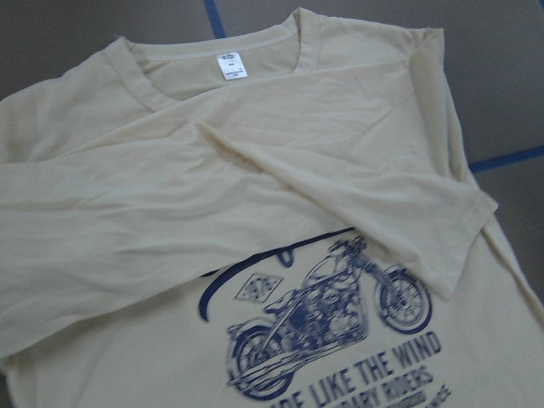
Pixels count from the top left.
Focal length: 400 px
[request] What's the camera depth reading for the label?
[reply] 0.364 m.
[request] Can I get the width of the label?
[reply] 0.020 m.
